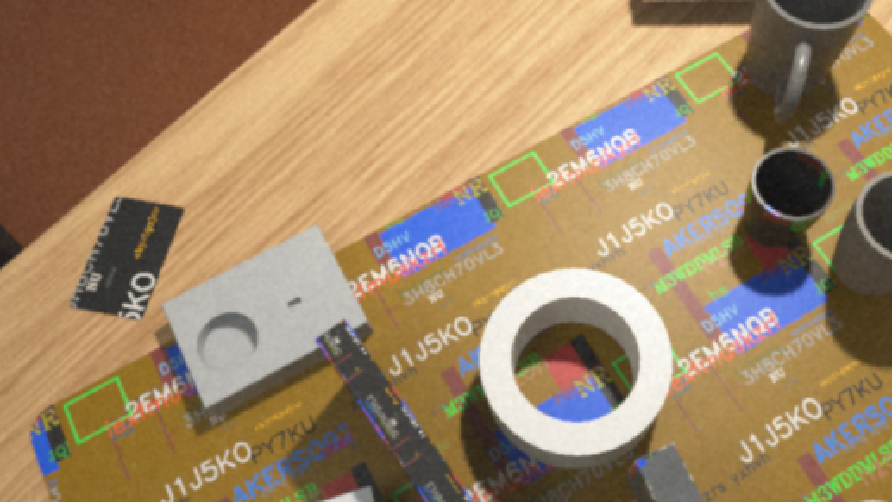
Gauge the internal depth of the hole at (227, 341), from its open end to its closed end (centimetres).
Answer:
1.2
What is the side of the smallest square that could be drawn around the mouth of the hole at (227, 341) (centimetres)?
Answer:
4.0
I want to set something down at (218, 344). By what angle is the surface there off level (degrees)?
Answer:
0
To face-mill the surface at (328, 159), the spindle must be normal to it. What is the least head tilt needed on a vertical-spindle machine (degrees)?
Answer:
0
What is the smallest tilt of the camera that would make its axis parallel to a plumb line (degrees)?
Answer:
24
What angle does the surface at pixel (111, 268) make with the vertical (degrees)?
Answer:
90
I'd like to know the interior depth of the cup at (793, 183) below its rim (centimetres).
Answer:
5.4
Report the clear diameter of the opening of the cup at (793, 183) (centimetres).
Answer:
4.7
